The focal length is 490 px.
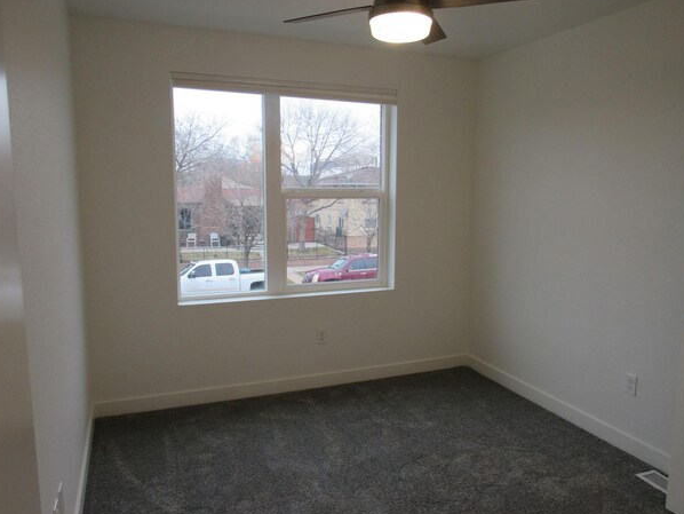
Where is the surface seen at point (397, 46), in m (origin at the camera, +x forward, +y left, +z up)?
(3.65, -0.41, 1.55)

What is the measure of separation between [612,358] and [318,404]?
6.31ft

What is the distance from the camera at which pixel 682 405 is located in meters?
2.27

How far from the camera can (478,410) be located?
11.1 feet

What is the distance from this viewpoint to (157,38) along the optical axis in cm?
314

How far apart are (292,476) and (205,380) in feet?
3.82

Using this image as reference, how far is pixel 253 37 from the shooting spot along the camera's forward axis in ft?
11.0

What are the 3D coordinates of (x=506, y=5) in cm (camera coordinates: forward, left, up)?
(273, -91, 140)

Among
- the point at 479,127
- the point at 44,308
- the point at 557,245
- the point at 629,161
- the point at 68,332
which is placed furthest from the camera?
the point at 479,127

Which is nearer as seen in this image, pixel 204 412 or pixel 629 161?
pixel 629 161

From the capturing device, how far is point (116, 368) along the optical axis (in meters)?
3.26

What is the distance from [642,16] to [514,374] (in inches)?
97.5

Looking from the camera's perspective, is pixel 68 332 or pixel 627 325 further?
pixel 627 325

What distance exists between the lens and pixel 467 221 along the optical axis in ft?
13.5

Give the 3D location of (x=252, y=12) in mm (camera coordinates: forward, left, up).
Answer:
(2916, 526, 1435)

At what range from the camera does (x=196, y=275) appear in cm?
352

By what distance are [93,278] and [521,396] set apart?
3076 millimetres

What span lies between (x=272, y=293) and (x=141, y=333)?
3.09 ft

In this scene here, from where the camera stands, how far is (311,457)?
9.13 feet

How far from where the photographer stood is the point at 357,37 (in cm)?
337

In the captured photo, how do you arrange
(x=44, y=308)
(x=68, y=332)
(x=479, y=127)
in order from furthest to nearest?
(x=479, y=127), (x=68, y=332), (x=44, y=308)

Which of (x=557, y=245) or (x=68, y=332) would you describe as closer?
(x=68, y=332)

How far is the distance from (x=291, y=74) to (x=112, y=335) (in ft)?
6.99
